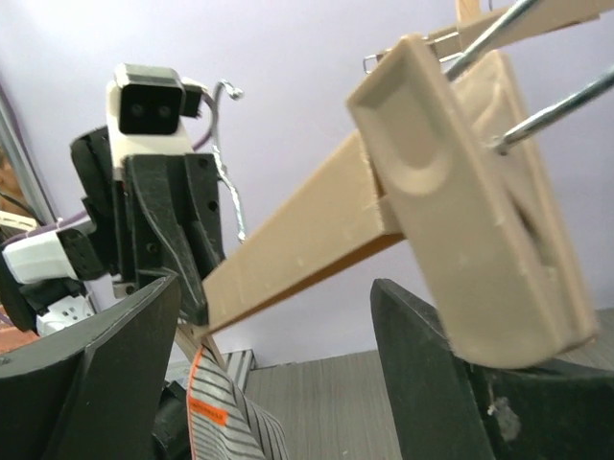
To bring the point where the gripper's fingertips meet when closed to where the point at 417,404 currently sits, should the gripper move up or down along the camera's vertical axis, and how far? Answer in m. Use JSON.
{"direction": "down", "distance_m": 0.022}

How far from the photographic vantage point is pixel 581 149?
71.4 centimetres

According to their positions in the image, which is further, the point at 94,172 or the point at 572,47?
the point at 572,47

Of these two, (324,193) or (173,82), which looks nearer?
(324,193)

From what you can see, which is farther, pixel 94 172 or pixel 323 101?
pixel 323 101

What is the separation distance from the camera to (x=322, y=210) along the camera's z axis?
0.353 ft

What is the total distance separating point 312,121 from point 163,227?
0.504 m

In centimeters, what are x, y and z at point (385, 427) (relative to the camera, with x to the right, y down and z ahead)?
(10.9, 27.8, 58.5)

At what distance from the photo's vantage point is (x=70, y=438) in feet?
0.225

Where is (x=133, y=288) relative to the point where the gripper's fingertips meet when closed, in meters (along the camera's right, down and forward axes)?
(-0.104, 0.020, 0.123)

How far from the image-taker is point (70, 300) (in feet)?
1.802

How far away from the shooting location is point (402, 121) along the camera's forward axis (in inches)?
2.85

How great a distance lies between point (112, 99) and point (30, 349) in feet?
0.763

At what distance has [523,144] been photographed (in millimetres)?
72

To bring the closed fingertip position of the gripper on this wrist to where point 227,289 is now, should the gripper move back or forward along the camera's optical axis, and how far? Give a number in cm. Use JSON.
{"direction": "forward", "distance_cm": 3.2}

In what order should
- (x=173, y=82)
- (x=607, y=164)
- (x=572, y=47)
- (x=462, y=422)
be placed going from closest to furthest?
(x=462, y=422) → (x=173, y=82) → (x=572, y=47) → (x=607, y=164)

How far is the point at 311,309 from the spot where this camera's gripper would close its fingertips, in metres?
0.680

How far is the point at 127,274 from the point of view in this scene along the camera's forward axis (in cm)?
27.3

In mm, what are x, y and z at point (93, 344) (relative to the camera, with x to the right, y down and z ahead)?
(-43, 23, 81)

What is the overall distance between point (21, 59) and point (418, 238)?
844 millimetres

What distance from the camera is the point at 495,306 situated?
0.219ft

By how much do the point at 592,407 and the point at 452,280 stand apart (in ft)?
0.089

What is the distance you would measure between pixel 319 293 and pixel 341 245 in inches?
28.14

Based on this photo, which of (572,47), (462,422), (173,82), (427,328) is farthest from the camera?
(572,47)

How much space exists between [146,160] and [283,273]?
0.172 meters

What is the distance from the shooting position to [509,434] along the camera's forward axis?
2.43 inches

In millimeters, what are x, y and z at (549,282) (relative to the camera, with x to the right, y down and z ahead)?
(36, 8, 64)
